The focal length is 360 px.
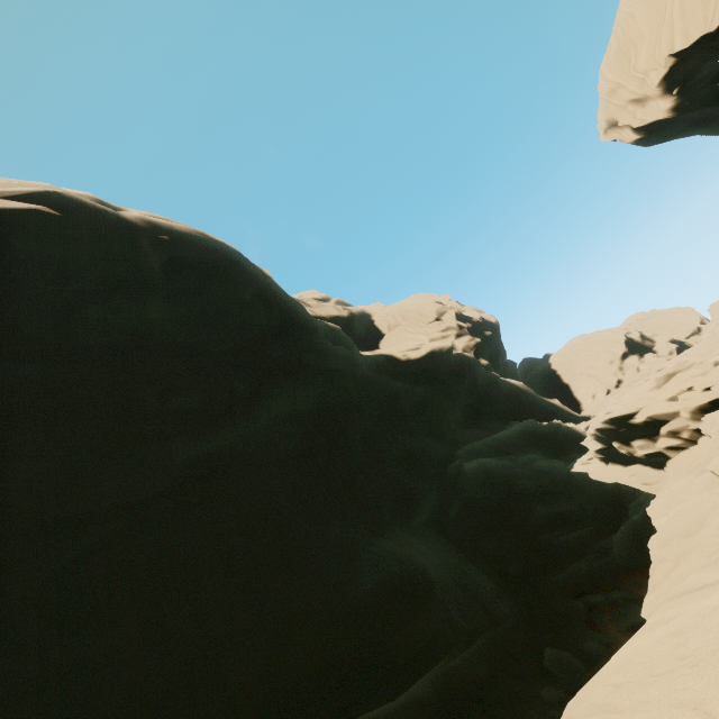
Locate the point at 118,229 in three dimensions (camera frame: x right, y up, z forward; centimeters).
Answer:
(-1420, 765, 2119)

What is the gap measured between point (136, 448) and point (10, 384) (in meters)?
5.14

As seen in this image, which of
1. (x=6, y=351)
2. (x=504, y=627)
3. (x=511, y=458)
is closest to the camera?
(x=6, y=351)

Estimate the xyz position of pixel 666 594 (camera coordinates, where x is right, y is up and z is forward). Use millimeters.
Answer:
(6470, -4956, 7570)

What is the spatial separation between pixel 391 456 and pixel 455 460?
4.82m

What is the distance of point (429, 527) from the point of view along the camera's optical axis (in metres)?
23.5

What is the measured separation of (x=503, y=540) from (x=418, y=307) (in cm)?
4469

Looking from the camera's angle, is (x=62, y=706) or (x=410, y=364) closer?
(x=62, y=706)

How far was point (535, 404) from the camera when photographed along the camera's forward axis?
1709 inches

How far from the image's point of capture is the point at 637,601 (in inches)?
826

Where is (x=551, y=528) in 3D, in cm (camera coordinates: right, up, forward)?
(1037, -916, 1947)

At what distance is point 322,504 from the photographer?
1945 cm

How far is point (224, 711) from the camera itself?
1059 centimetres

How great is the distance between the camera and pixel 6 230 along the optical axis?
16.0 meters

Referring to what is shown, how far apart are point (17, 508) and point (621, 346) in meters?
61.6

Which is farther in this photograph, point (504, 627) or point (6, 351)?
point (504, 627)

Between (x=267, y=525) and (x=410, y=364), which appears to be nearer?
(x=267, y=525)

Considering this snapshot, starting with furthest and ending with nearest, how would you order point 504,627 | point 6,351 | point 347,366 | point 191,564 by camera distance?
1. point 347,366
2. point 504,627
3. point 6,351
4. point 191,564

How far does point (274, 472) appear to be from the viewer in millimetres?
20031

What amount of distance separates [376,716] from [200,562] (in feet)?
31.5

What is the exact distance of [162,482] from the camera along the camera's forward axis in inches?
651

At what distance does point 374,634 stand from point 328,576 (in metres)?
3.13

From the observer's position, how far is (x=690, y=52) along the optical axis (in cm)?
1784
